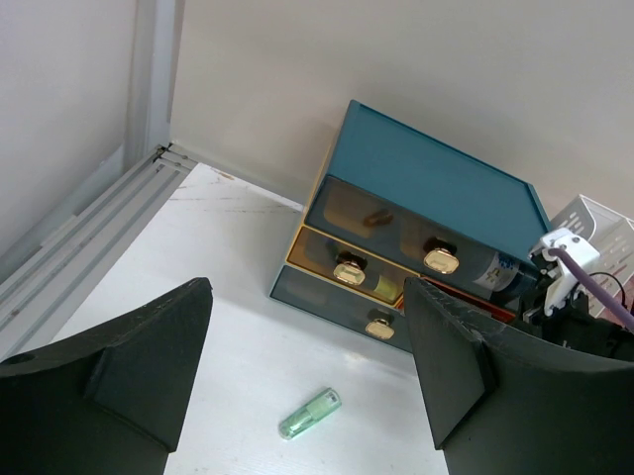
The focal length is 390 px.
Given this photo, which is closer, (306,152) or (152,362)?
(152,362)

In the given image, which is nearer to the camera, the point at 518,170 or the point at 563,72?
the point at 563,72

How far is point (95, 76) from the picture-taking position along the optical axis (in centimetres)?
58.9

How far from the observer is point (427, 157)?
543mm

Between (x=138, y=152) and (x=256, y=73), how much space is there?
1.091ft

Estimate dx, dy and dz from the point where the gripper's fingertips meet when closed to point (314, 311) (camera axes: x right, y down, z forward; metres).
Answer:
(-0.002, 0.084, 0.418)

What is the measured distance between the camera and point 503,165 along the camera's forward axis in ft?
2.178

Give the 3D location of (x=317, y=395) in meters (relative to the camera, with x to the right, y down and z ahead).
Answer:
(-0.003, 0.194, 0.492)

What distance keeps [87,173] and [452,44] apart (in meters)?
0.641

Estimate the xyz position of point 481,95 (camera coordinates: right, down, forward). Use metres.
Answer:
(0.252, -0.230, 0.600)

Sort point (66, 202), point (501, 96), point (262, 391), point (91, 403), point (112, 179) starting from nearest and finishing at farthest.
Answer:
point (91, 403), point (262, 391), point (501, 96), point (66, 202), point (112, 179)

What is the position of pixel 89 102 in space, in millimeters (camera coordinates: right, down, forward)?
(-361, -221, 602)

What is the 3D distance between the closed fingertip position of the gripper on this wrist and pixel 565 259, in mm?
311

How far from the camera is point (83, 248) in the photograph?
521mm

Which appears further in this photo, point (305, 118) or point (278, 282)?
point (305, 118)

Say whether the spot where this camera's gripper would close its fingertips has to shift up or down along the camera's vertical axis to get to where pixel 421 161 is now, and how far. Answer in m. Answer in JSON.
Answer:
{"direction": "up", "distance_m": 0.127}

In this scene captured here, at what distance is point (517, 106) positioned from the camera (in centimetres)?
60.0

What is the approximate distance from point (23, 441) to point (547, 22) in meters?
0.675

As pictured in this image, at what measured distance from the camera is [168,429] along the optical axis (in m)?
0.108

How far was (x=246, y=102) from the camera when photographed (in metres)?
0.678

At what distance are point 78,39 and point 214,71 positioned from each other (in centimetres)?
20.2

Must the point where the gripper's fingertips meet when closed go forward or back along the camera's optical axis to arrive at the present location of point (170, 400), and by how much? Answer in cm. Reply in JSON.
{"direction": "back", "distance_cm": 4.0}

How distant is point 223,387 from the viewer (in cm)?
45.4

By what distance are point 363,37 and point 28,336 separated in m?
0.587

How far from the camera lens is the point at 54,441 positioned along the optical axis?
0.213 feet

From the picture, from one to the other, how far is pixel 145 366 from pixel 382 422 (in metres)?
0.469

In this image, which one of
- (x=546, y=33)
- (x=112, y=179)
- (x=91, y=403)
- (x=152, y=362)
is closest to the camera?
(x=91, y=403)
